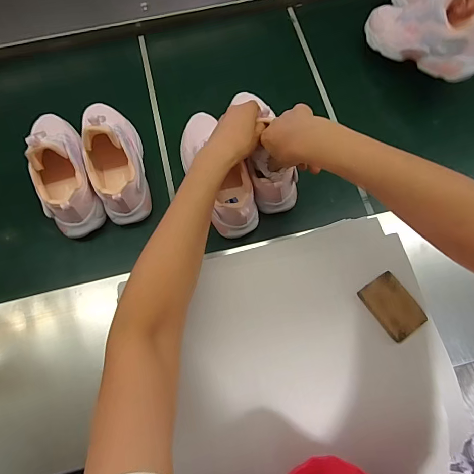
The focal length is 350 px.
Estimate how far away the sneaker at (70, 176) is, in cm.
54.3
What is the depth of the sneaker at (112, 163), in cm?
54.8
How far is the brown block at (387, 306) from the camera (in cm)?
42.4
